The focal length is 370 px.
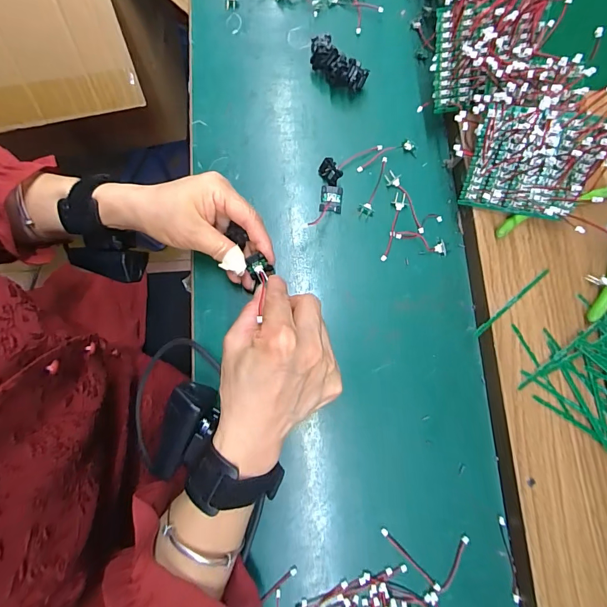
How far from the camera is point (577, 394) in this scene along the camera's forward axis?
309 mm

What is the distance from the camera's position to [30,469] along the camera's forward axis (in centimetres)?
22.9

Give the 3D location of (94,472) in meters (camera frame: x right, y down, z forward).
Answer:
(-0.156, 0.124, 0.288)

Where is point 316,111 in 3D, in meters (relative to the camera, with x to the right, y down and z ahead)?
(0.013, -0.199, 0.368)

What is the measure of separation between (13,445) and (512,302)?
0.37m

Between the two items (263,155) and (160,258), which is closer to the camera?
(263,155)

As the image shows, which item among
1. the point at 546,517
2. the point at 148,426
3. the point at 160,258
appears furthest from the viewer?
the point at 160,258

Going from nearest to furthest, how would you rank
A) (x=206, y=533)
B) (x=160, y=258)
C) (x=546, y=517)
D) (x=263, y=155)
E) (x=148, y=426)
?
1. (x=206, y=533)
2. (x=546, y=517)
3. (x=263, y=155)
4. (x=148, y=426)
5. (x=160, y=258)

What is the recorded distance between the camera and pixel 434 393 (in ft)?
1.10

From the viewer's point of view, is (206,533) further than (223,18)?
No

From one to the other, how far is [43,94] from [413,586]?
2.156ft

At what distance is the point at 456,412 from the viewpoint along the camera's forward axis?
33.3 cm

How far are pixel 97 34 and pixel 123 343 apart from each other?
378 millimetres

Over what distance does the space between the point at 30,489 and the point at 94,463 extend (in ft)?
0.23

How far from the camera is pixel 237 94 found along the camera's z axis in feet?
1.20

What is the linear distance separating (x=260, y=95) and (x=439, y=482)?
0.40 m

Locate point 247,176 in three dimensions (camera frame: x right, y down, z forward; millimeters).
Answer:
(-55, -126, 356)

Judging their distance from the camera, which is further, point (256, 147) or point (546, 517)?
point (256, 147)

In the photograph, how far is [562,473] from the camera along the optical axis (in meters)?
0.30

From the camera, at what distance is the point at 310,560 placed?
12.57 inches

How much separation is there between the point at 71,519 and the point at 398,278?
298mm

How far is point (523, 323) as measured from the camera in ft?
1.04

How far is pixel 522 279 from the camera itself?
0.32 metres
